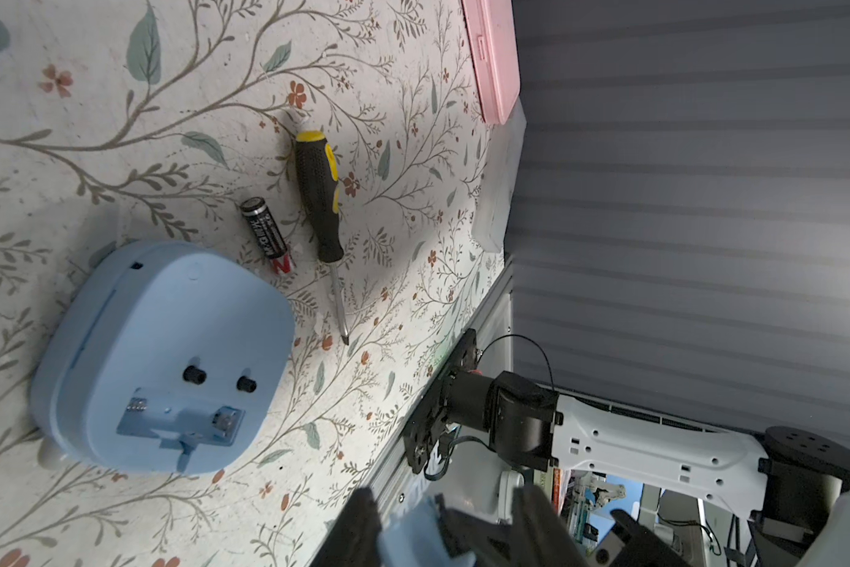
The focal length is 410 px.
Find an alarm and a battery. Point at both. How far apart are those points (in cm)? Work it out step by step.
Alarm: at (160, 352), depth ≈ 16.2 cm
Battery: at (266, 235), depth ≈ 23.7 cm
Offset across the image ≈ 5.1 cm
Depth offset = 23.7 - 16.2 = 7.5 cm
Total distance = sqrt(offset across the image^2 + depth offset^2) = sqrt(5.1^2 + 7.5^2) = 9.1 cm
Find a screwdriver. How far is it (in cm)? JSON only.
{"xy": [323, 211], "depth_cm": 26.6}
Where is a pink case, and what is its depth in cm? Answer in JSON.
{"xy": [485, 13], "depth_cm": 44.7}
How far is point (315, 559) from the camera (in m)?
0.073
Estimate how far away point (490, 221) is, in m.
0.556
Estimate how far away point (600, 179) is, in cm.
63.7
